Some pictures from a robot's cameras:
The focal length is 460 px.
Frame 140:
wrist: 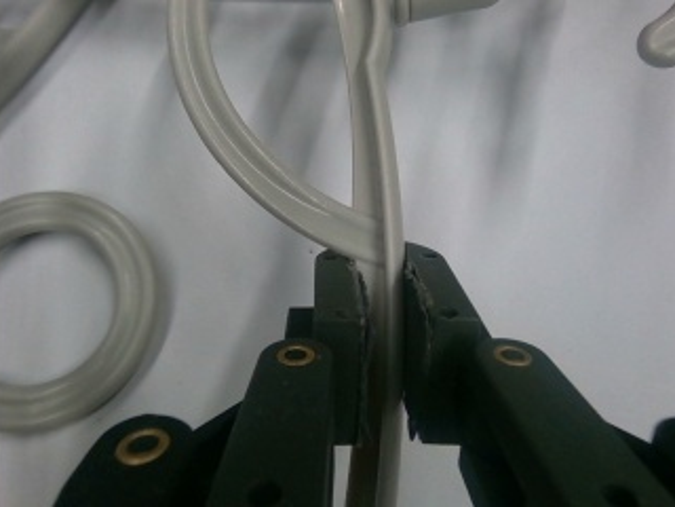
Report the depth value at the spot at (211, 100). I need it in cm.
In this image, the depth of the spot at (211, 100) is roughly 8.8cm.
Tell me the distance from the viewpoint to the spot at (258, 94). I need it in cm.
The camera sees the spot at (258, 94) at a depth of 16.0cm.
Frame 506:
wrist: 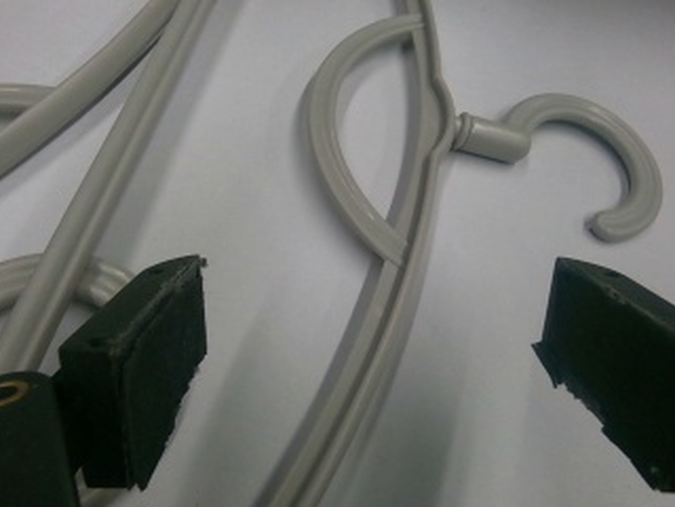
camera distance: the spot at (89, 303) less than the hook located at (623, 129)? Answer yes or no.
yes
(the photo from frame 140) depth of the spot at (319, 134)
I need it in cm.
From the lens, the spot at (319, 134) is about 15.6cm away.
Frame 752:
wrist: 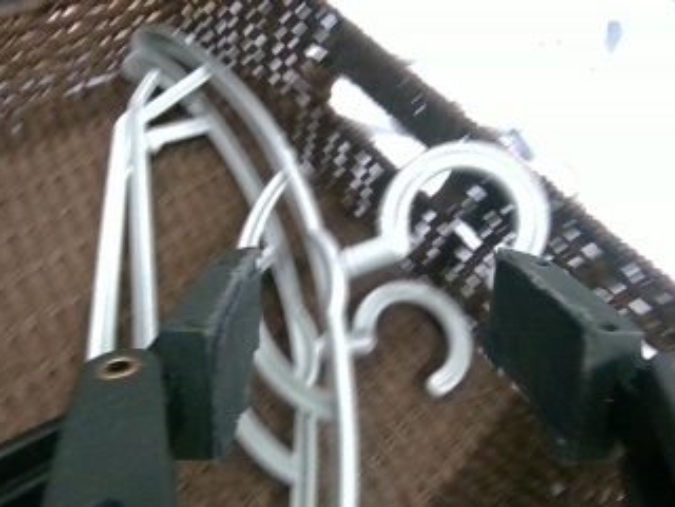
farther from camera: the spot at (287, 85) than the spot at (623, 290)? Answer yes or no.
yes
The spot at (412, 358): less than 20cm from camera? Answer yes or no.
no
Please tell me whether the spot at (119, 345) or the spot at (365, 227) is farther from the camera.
Depth comparison of the spot at (119, 345) and the spot at (365, 227): the farther is the spot at (365, 227).
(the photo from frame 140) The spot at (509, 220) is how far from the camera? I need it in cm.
The distance between the lens and the spot at (509, 220) is 14.9cm.
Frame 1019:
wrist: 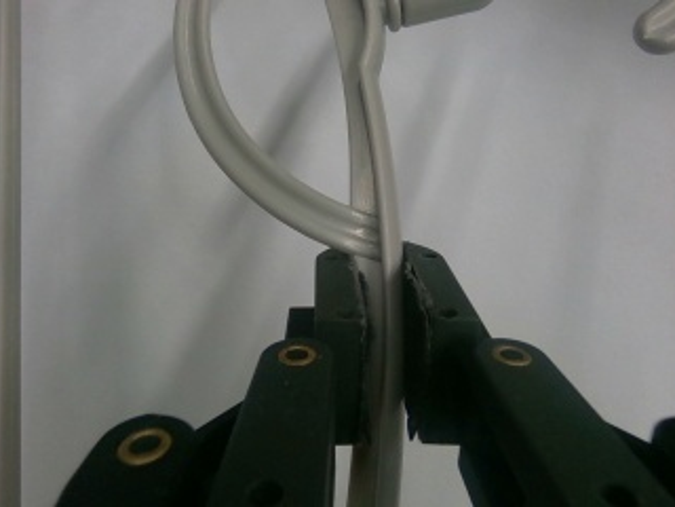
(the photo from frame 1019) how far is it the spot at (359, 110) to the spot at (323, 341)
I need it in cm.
Straight-line distance, the spot at (359, 110) to the spot at (323, 341): 6.2cm.
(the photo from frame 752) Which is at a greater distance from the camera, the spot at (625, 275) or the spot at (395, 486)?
Checking the spot at (625, 275) against the spot at (395, 486), the farther from the camera turns out to be the spot at (395, 486).
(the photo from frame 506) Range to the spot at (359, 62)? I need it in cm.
The range from the camera to the spot at (359, 62) is 19.1cm.
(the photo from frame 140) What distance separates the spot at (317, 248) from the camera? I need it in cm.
Relative to the camera, the spot at (317, 248) sits at a depth of 14.3cm.
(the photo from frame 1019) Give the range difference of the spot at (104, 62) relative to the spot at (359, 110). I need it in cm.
From the camera, the spot at (104, 62) is more distant than the spot at (359, 110) by 6.8cm.
